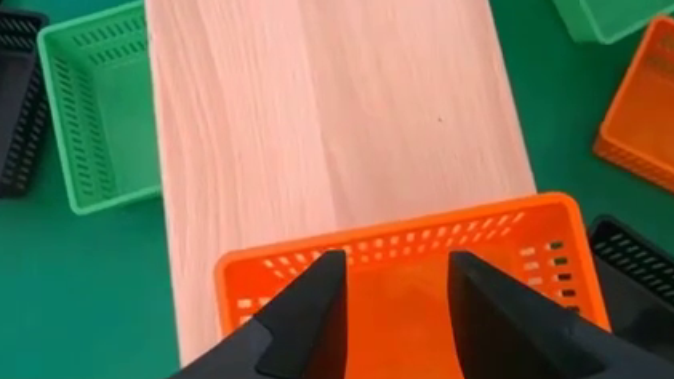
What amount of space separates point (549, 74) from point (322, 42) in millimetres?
236

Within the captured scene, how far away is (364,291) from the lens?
0.847 feet

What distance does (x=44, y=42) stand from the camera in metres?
0.400

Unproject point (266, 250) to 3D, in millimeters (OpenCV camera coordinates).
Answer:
(-29, 25, 215)

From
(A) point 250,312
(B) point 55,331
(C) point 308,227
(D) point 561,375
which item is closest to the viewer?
(D) point 561,375

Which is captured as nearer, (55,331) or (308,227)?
(308,227)

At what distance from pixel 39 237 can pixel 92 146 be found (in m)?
0.088

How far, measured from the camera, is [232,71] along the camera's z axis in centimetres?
29.0

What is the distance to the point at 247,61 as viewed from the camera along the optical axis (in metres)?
0.290

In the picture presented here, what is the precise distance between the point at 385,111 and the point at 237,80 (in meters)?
0.083

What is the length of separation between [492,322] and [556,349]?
0.016 meters

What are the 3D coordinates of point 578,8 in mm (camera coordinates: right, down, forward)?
(195, -146, 408)

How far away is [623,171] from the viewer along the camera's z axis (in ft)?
1.350

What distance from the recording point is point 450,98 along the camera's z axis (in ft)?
0.920

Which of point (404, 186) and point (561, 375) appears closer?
point (561, 375)

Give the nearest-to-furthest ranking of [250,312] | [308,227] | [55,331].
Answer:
[250,312] < [308,227] < [55,331]

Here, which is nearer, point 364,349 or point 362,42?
point 364,349

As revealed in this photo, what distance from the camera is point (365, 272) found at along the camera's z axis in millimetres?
259

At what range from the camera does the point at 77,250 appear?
16.68 inches

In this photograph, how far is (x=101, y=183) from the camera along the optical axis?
41.2cm

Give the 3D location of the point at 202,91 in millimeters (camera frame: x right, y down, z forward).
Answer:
(-74, -54, 288)

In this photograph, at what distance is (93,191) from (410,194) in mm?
256

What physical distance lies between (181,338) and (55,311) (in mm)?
212
